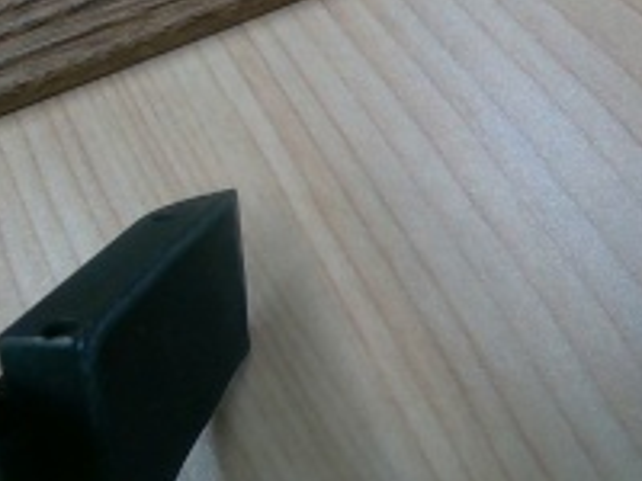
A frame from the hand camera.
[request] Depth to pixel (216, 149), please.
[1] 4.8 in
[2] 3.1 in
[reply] 1
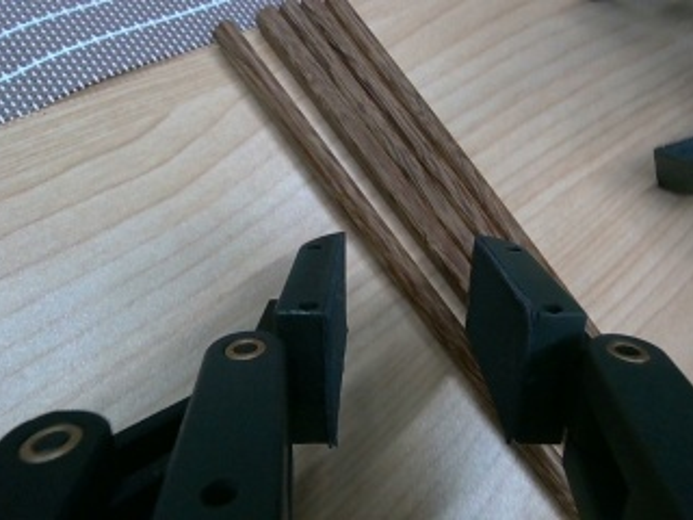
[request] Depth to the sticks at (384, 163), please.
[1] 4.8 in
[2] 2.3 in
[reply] 1
